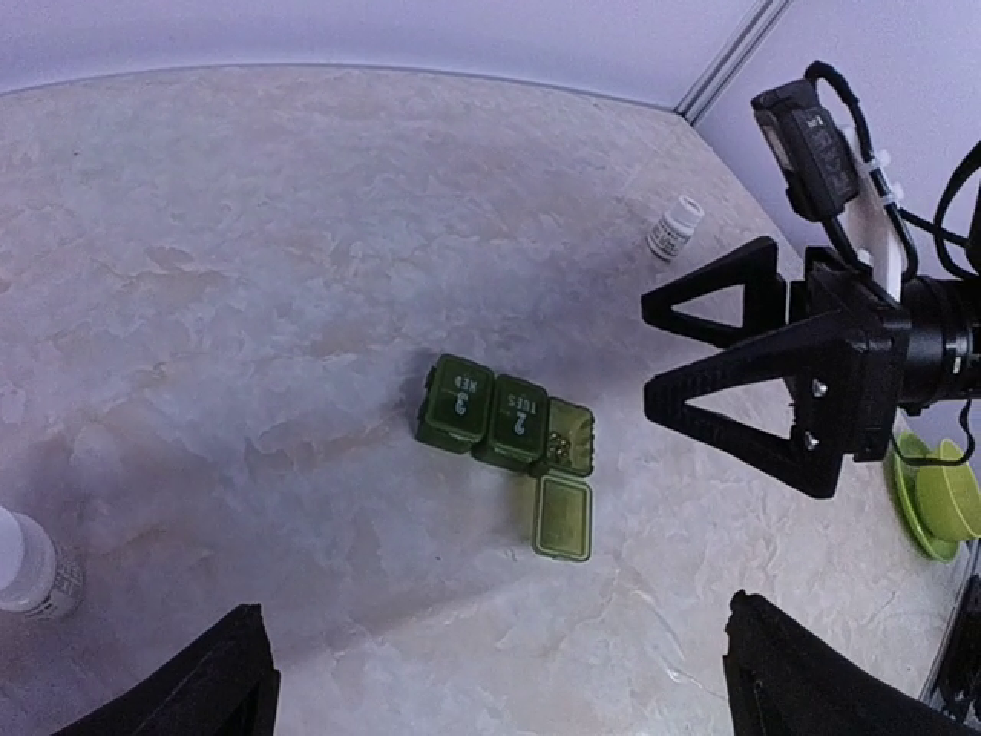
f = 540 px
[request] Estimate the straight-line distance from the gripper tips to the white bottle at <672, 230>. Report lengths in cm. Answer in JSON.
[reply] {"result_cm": 38.8}
